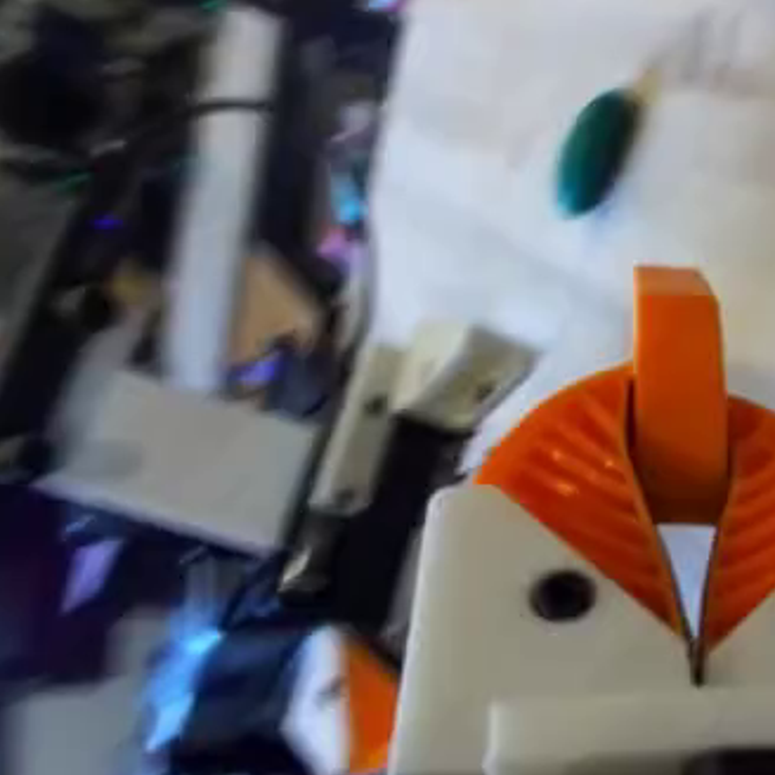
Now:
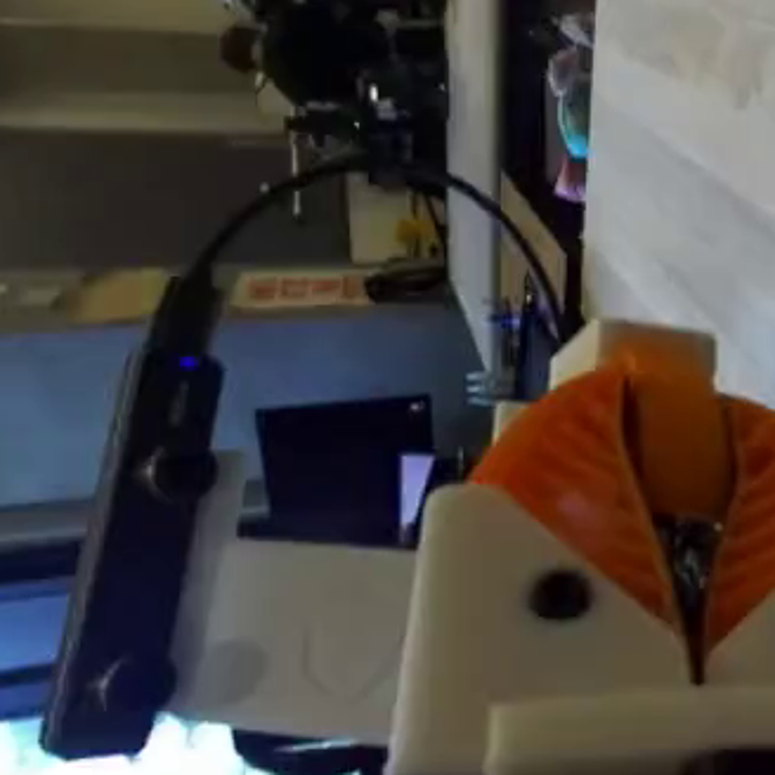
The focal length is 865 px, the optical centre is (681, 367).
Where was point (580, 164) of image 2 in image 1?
[353, 224]
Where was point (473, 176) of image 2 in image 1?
[214, 247]
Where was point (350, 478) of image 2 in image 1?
[9, 546]
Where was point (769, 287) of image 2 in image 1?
[522, 301]
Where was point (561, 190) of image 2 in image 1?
[325, 247]
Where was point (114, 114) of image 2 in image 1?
out of view
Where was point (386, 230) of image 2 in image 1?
hidden
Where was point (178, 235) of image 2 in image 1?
out of view
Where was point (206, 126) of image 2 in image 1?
out of view
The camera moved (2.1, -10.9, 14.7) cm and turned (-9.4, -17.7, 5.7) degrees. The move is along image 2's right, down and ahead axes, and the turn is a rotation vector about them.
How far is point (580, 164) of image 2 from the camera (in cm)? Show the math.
Match in image 1: (353, 224)
Lens distortion: small
Corrected for the turn = (353, 224) rotated by (9.4, 17.7, -5.7) degrees = (609, 107)
Disparity in y = 107 - 164 = -57 px
Pixels from centre = 107 - 367 = -260 px
Depth = (focal length * move down - pixels from centre * move ahead) / disparity = (865 * (-10.9) - (-260) * 14.7) / (-57) = (-9428.5 - (-3822)) / (-57) = -5606.5 / (-57) = 98.4 cm
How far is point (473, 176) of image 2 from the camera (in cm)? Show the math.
Match in image 1: (214, 247)
Lens distortion: small
Corrected for the turn = (214, 247) rotated by (9.4, 17.7, -5.7) degrees = (494, 150)
Disparity in y = 150 - 176 = -26 px
Pixels from centre = 150 - 367 = -217 px
Depth = (focal length * move down - pixels from centre * move ahead) / disparity = (865 * (-10.9) - (-217) * 14.7) / (-26) = (-9428.5 - (-3189.9)) / (-26) = -6238.6 / (-26) = 239.9 cm
